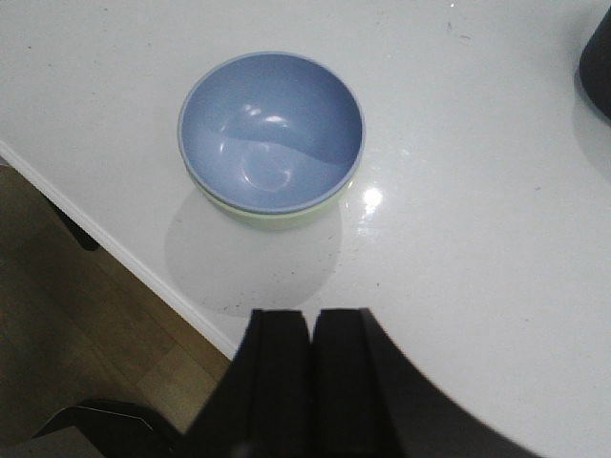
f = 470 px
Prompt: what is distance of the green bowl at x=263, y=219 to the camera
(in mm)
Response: 326 mm.

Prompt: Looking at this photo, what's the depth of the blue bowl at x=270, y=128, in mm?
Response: 401 mm.

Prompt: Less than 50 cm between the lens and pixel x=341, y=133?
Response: Yes.

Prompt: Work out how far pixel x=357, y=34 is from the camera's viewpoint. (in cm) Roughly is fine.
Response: 50 cm.

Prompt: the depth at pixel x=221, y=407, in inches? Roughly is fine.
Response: 3 in.

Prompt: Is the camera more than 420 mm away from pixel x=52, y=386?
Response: Yes.

